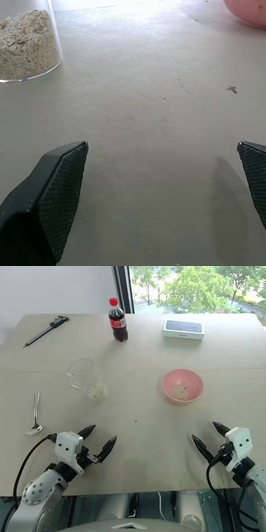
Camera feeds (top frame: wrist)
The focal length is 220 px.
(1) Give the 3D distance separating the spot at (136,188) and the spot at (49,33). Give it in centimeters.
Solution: 12.8
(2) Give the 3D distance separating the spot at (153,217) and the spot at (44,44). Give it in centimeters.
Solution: 13.9
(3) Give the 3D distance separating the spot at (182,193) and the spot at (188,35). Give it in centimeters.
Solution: 18.3
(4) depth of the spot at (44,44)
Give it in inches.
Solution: 6.2
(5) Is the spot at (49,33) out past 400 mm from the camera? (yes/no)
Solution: No.
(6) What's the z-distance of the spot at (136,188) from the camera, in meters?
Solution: 0.102
